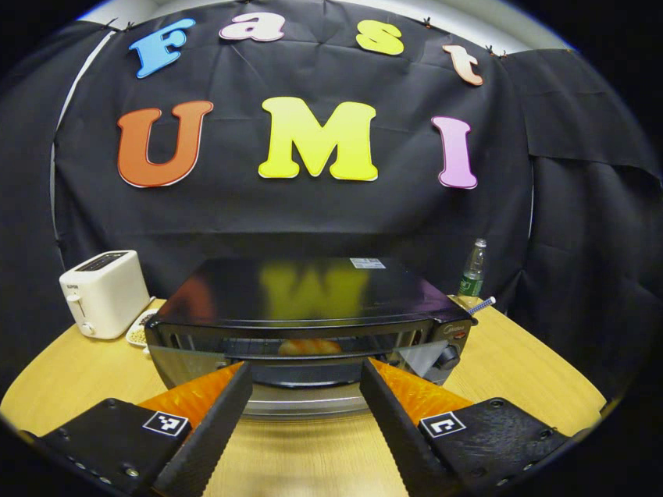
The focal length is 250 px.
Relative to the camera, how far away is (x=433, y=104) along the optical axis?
2.119 feet

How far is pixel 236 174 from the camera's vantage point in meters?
0.581

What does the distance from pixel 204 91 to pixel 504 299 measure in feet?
4.445

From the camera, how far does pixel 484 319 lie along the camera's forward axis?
1.721ft

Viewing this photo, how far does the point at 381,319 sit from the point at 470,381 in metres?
0.287

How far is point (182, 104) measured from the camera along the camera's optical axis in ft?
1.630

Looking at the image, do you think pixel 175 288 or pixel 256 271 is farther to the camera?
pixel 175 288

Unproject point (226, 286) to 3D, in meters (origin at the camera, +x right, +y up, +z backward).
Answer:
(-0.118, -0.049, -0.260)

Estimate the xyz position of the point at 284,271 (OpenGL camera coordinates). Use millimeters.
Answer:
(-62, -34, -325)

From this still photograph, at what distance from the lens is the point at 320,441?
0.214 metres

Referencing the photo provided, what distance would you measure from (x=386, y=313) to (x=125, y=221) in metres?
0.710

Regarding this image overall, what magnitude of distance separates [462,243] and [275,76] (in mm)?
826

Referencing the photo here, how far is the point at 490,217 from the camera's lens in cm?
75.1

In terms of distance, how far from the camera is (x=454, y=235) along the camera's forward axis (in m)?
0.736

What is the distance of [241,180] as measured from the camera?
587mm

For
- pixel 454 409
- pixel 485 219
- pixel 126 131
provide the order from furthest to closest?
pixel 485 219
pixel 126 131
pixel 454 409

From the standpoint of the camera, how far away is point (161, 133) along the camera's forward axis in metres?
0.503

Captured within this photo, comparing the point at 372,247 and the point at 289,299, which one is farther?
the point at 372,247

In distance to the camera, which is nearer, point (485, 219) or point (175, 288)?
point (175, 288)

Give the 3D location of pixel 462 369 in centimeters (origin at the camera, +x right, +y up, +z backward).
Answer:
(24.1, -24.0, -35.2)

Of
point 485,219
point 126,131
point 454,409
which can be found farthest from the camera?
point 485,219

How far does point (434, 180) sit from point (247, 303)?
673 mm

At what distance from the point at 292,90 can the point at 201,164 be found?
1.136 ft
